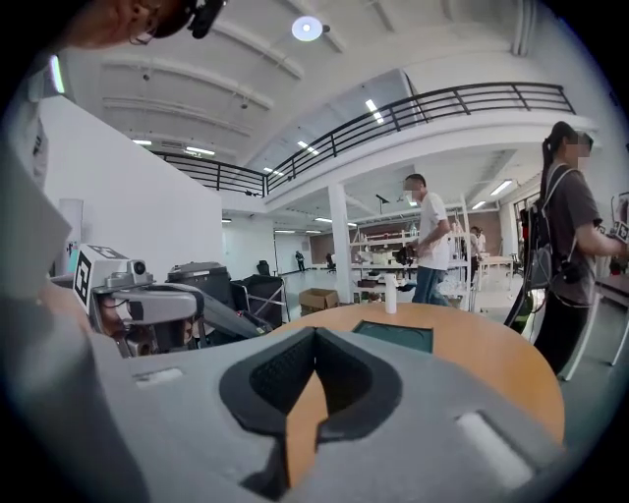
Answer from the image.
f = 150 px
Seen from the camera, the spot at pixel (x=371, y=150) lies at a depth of 7 ft.
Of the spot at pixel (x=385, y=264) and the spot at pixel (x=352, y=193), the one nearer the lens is the spot at pixel (x=385, y=264).
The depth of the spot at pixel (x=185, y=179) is 5 ft.
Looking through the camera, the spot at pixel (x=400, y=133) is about 6 ft away.
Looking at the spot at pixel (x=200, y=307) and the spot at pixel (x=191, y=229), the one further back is the spot at pixel (x=191, y=229).
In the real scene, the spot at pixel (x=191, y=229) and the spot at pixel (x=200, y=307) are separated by 6 ft, point to point.
